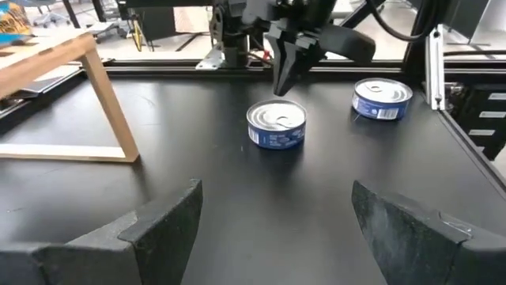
Could a parallel gripper set to 3.2 cm close around the blue-labelled can?
No
The blue-labelled can — depth? Measure in cm. Answer in a sentence.
I'd estimate 34.4 cm.
